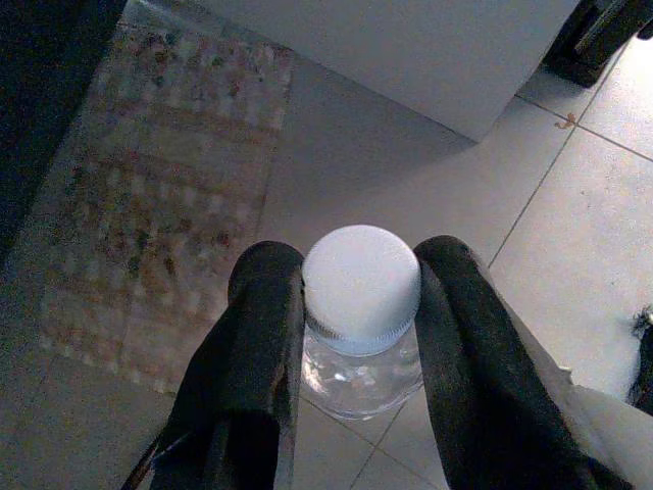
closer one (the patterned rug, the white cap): The white cap.
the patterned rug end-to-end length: 59.6 centimeters.
